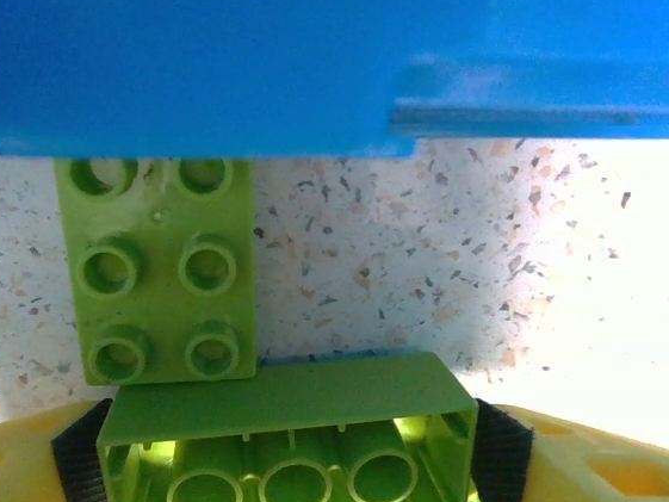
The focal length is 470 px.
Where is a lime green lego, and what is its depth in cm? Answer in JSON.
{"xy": [159, 231], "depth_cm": 7.7}
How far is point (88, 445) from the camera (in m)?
0.08
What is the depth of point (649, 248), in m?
0.10
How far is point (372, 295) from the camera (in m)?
0.10
